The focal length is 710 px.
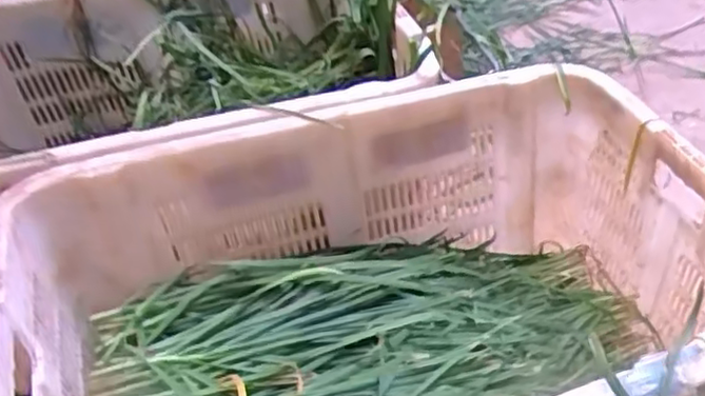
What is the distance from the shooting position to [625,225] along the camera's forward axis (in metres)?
0.85

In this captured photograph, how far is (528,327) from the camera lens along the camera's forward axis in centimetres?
82.3

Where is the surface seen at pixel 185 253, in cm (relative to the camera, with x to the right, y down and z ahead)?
(-18.3, 6.8, 87.3)

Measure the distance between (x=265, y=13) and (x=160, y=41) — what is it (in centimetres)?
17.8

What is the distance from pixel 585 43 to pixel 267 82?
892 millimetres

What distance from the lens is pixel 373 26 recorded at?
103.4 cm

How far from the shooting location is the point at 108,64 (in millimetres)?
1149

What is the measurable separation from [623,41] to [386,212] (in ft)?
3.61

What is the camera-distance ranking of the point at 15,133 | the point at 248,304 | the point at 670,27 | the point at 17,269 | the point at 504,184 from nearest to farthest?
1. the point at 17,269
2. the point at 248,304
3. the point at 504,184
4. the point at 15,133
5. the point at 670,27

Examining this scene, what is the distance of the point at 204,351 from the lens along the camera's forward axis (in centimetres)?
73.2

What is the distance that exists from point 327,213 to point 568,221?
33.4 cm

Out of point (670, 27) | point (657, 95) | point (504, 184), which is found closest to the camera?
point (504, 184)

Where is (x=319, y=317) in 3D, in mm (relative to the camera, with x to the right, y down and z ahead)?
(-32, 130, 775)

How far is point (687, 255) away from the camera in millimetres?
728

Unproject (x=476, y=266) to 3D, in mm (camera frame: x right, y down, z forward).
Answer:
(171, 94, 956)

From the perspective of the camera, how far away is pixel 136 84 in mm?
1171

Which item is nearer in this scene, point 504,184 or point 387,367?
point 387,367

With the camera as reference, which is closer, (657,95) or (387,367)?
(387,367)

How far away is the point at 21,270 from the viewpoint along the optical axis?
706 mm

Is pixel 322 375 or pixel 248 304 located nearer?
pixel 322 375

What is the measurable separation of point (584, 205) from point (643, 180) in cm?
13.9

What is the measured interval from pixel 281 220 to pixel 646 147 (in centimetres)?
43.7

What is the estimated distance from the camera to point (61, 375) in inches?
27.67
